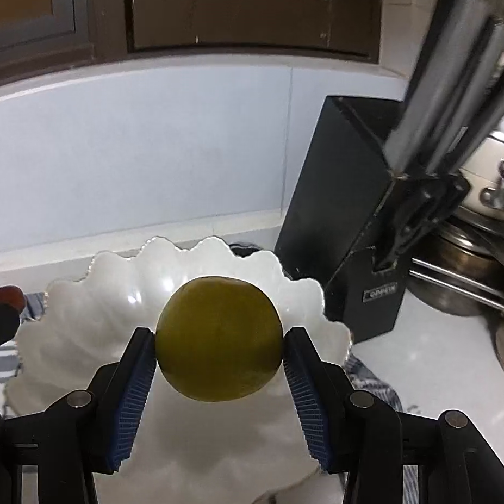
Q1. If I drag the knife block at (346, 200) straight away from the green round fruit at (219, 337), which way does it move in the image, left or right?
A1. right

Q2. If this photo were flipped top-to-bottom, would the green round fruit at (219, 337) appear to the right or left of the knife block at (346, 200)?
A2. left

